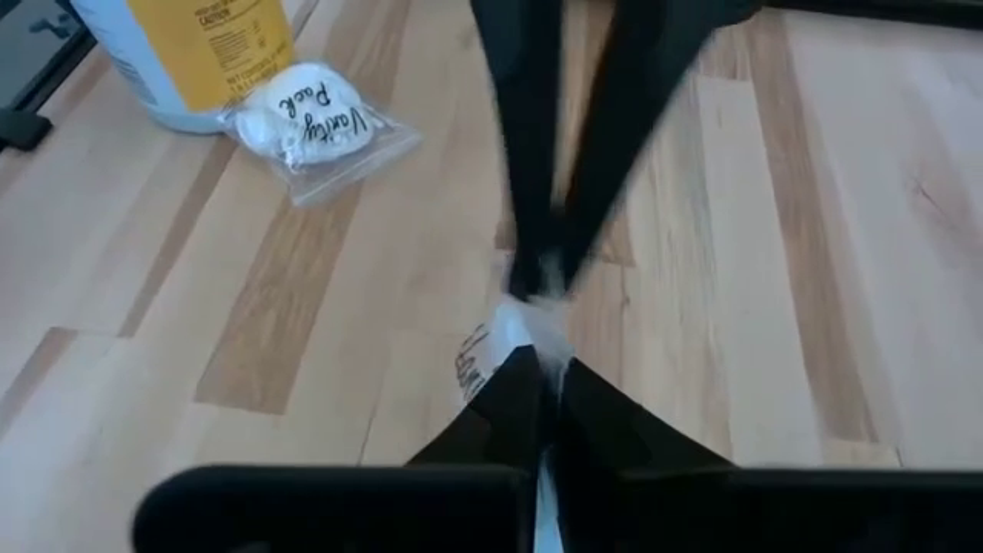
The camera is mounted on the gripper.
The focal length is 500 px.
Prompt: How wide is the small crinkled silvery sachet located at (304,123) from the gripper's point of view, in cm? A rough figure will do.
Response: 8 centimetres

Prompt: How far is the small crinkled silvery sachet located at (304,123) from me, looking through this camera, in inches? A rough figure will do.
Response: 12 inches

